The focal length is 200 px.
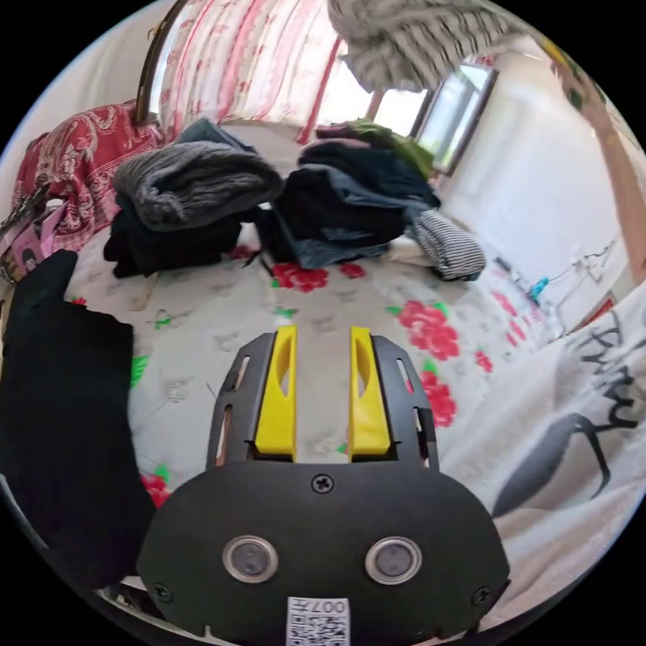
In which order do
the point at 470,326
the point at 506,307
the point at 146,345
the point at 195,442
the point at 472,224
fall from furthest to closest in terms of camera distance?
the point at 472,224, the point at 506,307, the point at 470,326, the point at 146,345, the point at 195,442

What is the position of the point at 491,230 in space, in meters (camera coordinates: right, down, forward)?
(1.670, -0.939, 1.469)

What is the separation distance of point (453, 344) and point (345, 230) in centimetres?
40.9

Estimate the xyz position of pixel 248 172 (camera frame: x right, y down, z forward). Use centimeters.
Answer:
(-16.0, -32.4, 34.9)

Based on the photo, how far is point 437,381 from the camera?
38.6 cm

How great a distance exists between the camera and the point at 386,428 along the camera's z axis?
66 mm

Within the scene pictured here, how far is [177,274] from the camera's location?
0.400 metres

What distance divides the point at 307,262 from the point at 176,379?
0.378 m

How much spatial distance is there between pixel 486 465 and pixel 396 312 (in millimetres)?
427

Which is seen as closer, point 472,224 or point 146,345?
point 146,345

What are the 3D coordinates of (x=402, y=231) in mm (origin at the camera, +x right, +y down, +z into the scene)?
(212, -246, 488)

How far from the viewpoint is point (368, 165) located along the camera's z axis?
325 millimetres

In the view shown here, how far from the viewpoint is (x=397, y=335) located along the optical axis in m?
0.446

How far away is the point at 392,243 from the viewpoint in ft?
2.029

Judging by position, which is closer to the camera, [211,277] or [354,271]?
[211,277]

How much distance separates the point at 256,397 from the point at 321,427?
0.242m

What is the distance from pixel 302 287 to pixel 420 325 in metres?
0.315

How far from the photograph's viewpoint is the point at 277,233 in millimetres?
494

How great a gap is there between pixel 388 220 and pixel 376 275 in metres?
0.172

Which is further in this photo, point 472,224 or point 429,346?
point 472,224

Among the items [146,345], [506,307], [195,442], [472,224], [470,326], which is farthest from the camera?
[472,224]

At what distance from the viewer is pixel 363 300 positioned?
0.492 meters

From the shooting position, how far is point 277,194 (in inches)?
16.60
